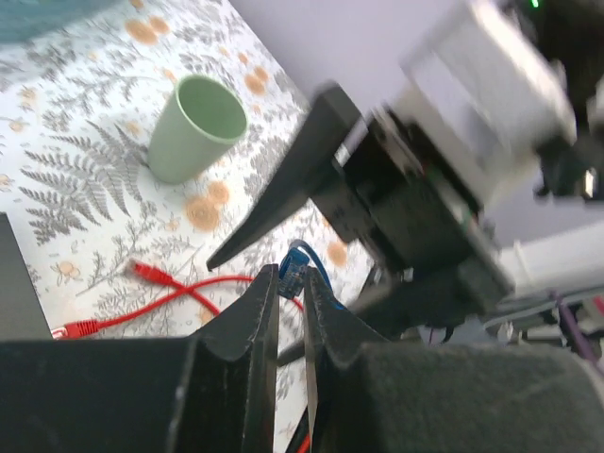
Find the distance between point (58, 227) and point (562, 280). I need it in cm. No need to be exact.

52 centimetres

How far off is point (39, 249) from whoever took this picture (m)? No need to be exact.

0.30 metres

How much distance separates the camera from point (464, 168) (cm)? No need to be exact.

15 centimetres

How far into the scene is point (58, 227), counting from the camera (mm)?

317 millimetres

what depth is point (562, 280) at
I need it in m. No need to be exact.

0.41 metres

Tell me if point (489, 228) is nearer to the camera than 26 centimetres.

yes

